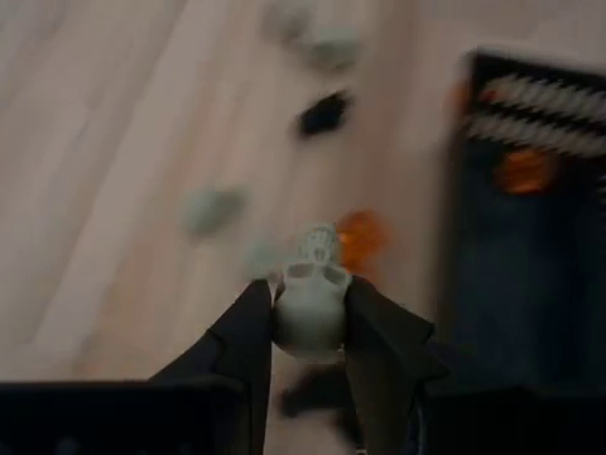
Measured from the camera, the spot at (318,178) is 220 millimeters away.
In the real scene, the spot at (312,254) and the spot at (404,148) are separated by 143 millimeters, point to point.
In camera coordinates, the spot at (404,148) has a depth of 231 millimeters.
